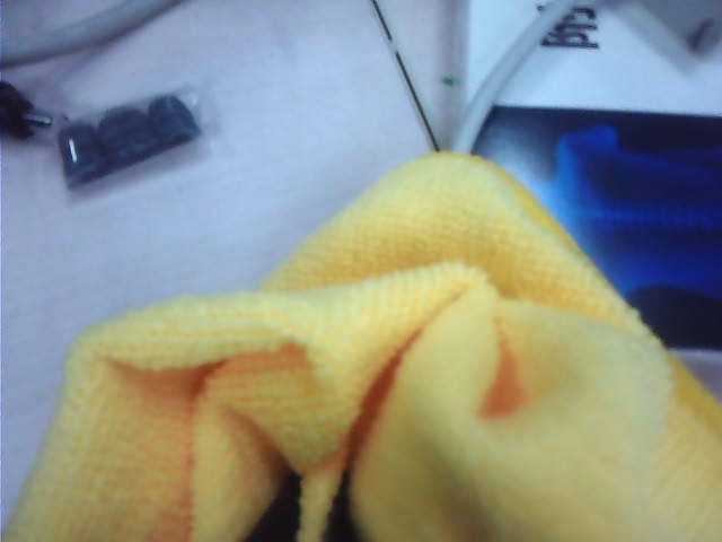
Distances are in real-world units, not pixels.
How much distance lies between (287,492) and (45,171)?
0.343 ft

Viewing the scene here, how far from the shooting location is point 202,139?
0.13 metres

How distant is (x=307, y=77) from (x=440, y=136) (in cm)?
4.0

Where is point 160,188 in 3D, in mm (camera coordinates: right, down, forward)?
(-53, -21, 130)

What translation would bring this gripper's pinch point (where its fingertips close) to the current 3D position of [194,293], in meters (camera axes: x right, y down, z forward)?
(-0.033, -0.033, 0.027)

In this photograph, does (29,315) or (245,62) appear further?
(245,62)

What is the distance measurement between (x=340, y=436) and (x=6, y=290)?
95 mm

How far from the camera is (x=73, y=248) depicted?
0.13 m

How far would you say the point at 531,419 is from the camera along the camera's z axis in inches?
2.93

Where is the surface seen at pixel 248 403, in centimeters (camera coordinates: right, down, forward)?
(-2.0, 2.1, 8.3)

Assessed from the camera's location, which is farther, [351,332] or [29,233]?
[29,233]

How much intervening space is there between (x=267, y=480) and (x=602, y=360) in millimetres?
56

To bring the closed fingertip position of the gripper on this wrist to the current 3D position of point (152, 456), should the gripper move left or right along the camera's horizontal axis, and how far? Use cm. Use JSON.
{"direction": "left", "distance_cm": 2.6}

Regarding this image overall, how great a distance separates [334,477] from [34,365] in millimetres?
79

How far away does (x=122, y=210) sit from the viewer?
12.9 centimetres

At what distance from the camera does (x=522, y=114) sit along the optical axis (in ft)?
0.38

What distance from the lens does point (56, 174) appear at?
13.2cm

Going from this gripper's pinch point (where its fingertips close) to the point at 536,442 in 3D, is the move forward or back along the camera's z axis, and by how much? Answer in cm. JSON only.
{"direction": "back", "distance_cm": 2.3}

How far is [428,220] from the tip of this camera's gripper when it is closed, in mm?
53

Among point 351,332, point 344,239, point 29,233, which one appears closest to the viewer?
point 351,332

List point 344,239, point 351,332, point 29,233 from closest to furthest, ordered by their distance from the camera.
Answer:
point 351,332 < point 344,239 < point 29,233

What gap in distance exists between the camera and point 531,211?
10.3 cm

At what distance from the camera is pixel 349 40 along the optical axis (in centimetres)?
14.3

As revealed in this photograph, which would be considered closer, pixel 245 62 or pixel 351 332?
pixel 351 332

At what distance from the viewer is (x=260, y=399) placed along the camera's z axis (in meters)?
0.08

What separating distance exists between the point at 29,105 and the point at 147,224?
0.05 meters

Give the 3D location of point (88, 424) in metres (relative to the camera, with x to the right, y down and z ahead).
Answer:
(-0.044, 0.024, 0.081)
